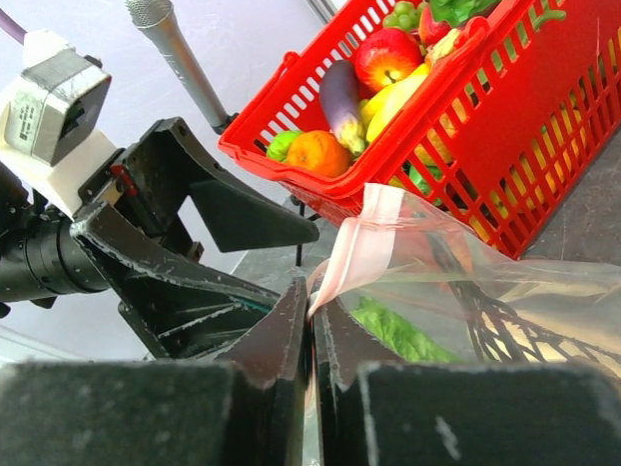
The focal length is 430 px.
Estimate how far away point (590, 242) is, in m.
0.41
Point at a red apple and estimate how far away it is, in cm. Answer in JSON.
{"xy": [388, 60], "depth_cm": 48.6}
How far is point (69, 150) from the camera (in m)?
0.21
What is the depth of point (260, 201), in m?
0.28
